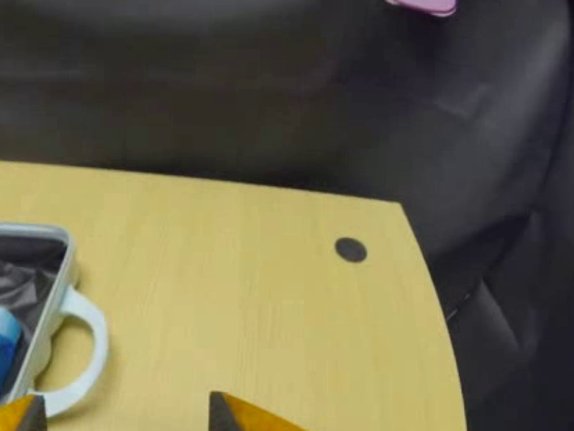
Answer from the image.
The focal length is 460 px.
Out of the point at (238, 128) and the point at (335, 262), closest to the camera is the point at (335, 262).
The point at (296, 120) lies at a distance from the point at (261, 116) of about 5.9 cm.
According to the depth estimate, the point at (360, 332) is 54.3 cm from the camera.
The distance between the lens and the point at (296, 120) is 76.2 cm.
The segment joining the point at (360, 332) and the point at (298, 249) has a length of 16.9 cm.
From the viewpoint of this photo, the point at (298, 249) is 64.9 cm away.
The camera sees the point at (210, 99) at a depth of 72.4 cm.
